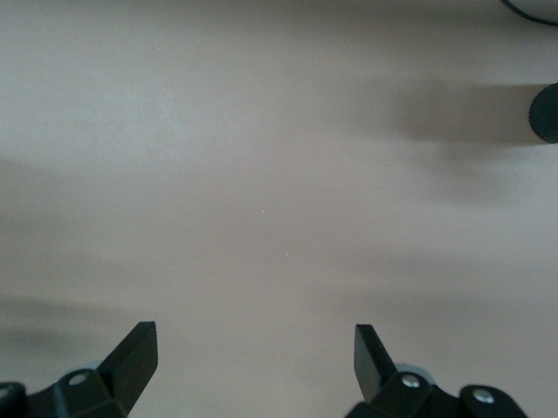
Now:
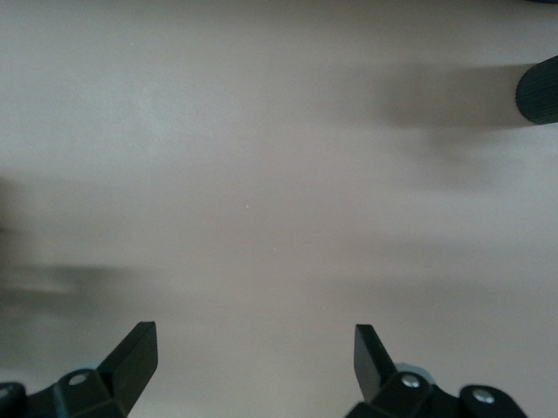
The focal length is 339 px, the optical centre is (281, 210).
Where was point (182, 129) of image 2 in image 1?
[202, 133]
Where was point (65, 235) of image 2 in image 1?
[82, 232]
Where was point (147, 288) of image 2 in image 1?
[160, 287]
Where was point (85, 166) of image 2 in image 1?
[105, 165]
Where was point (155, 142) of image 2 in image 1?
[175, 144]
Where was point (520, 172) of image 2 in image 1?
[531, 189]
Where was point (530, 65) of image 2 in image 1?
[544, 86]
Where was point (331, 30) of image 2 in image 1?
[352, 44]
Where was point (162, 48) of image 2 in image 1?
[187, 54]
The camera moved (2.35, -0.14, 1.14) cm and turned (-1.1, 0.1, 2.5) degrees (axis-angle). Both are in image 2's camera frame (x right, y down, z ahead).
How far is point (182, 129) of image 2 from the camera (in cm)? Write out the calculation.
In image 1: (202, 133)
Lens distortion: small
With the camera's turn undone = (202, 133) rotated by (1.1, -0.1, -2.5) degrees = (198, 130)
Shift in x = 198 - 182 = 16 px
Pixels from centre = 198 - 281 = -83 px
Depth = (focal length × move right - pixels from centre × move ahead) / shift = (339 × 2.35 - (-83) × 1.14) / 16 = (796.65 - (-94.62)) / 16 = 891.27 / 16 = 55.7 cm
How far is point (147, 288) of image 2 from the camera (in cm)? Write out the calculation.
In image 1: (160, 287)
Lens distortion: small
With the camera's turn undone = (160, 287) rotated by (1.1, -0.1, -2.5) degrees = (163, 285)
Shift in x = 163 - 147 = 16 px
Pixels from centre = 163 - 281 = -118 px
Depth = (focal length × move right - pixels from centre × move ahead) / shift = (339 × 2.35 - (-118) × 1.14) / 16 = (796.65 - (-134.52)) / 16 = 931.17 / 16 = 58.2 cm
